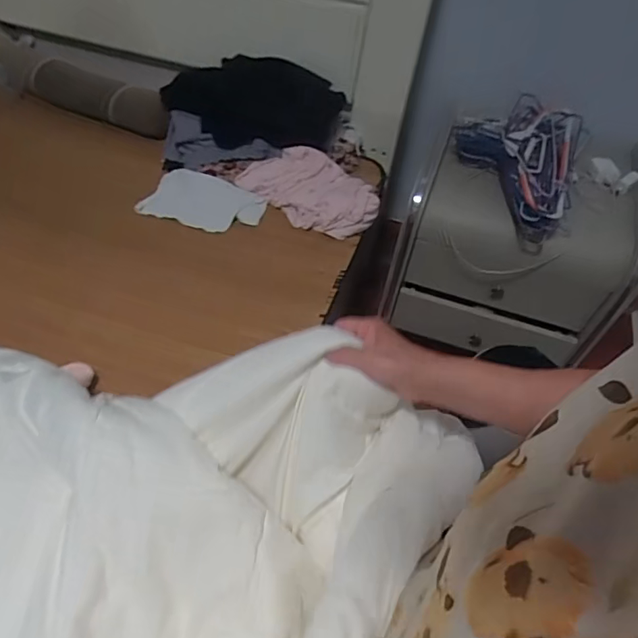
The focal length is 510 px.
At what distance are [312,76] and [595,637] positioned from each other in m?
1.173

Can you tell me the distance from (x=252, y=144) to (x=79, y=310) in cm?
51.9

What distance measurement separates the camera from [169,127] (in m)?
1.157

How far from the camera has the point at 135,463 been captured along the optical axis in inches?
20.66

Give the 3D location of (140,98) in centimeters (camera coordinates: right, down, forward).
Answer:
(-40.5, -49.8, 115.2)

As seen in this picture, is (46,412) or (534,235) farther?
(534,235)

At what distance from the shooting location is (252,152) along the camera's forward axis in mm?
1114

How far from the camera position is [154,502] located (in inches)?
20.52

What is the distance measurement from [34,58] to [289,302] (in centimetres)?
104.4

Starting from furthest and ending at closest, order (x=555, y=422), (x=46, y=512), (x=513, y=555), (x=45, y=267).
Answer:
(x=45, y=267), (x=46, y=512), (x=555, y=422), (x=513, y=555)

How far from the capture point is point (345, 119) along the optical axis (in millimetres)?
1209

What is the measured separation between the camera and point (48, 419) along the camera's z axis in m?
0.552

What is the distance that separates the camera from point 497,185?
1.115 meters

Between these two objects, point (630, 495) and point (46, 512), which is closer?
point (630, 495)

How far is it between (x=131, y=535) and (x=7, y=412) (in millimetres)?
212

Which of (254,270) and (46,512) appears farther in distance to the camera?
(254,270)

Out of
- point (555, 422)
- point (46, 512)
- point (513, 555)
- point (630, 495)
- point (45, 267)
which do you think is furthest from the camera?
point (45, 267)

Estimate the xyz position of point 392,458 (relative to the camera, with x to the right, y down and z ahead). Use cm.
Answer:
(7.8, 15.0, 54.9)

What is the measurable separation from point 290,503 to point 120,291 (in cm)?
52.9

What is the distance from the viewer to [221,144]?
1128mm

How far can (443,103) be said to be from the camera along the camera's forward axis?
1.298m

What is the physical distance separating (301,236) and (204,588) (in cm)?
67.9

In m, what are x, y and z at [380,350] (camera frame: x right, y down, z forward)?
(0.061, 0.032, 0.519)
